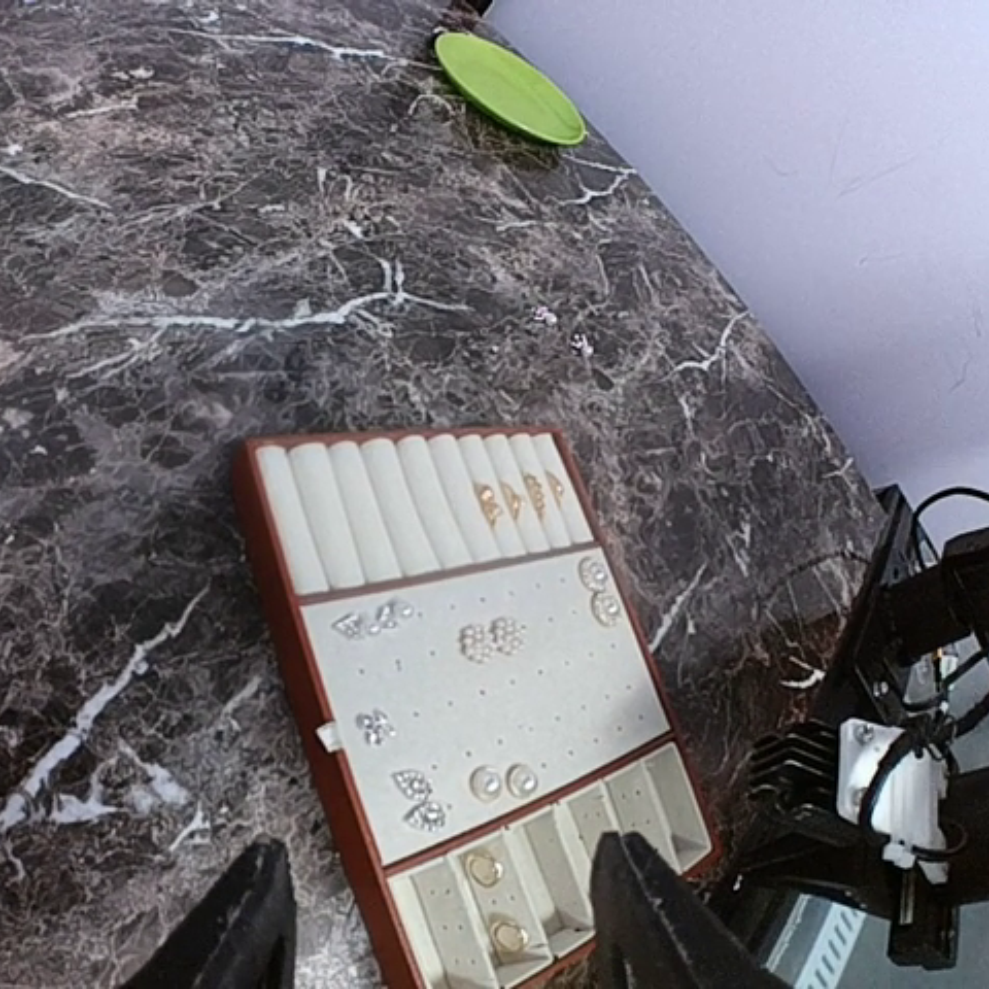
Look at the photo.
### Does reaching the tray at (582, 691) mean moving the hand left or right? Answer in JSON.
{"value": "right"}

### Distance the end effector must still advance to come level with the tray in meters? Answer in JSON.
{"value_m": 0.151}

